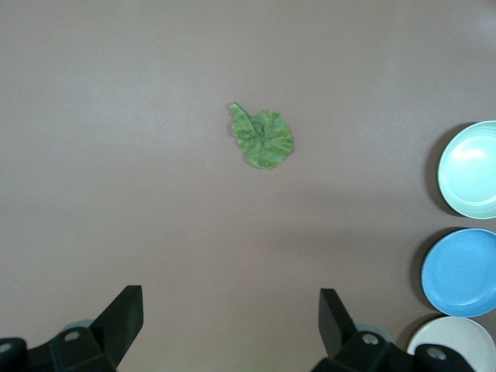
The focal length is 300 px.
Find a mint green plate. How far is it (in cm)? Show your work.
Position in the image: (467, 164)
Endpoints: (466, 128), (466, 215)
Span in the image = 215 − 128 = 87 px
Physical span ≈ 17.7 cm
Depth = focal length × physical span ÷ span in the image = 300 × 17.7 ÷ 87 = 61.0 cm
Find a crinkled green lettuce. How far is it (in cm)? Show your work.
Position in the image: (264, 136)
Endpoints: (237, 141), (285, 122)
Span in the image = √((285 − 237)² + (141 − 122)²) = 52 px
Physical span ≈ 10.1 cm
Depth = focal length × physical span ÷ span in the image = 300 × 10.1 ÷ 52 = 58.3 cm
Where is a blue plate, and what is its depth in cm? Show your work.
Position in the image: (459, 269)
Endpoints: (458, 230), (458, 315)
Span in the image = 315 − 230 = 85 px
Physical span ≈ 18.8 cm
Depth = focal length × physical span ÷ span in the image = 300 × 18.8 ÷ 85 = 66.4 cm
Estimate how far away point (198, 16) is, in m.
0.57
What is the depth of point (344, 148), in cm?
61.0
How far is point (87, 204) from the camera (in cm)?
61.9
